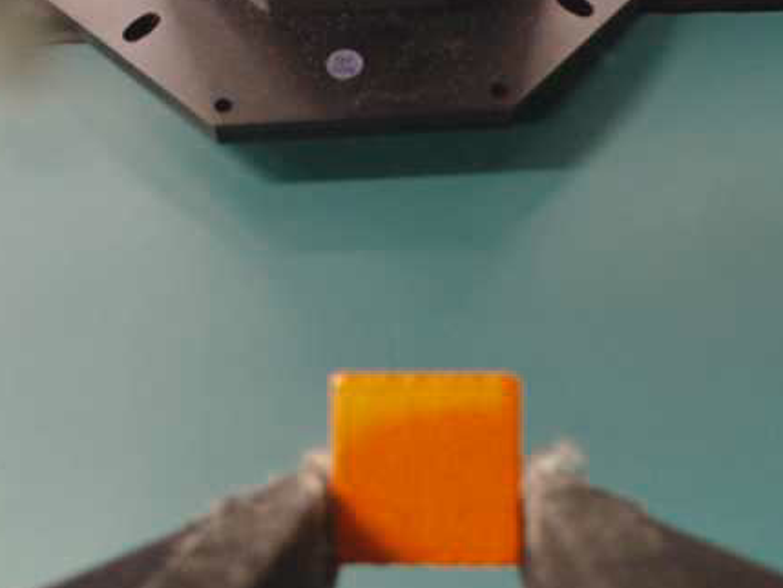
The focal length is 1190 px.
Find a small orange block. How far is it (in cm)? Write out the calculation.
Pixel: (424, 468)
Endpoints: (329, 469), (522, 469)
Size in the image = 522 - 329 = 193 px
Actual size ≈ 2.4 cm
Distance from the camera = focal length * actual size / size in the image = 1190 * 2.4 / 193 = 14.8 cm
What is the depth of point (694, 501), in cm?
28.7
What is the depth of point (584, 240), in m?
0.317
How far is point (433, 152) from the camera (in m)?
0.328
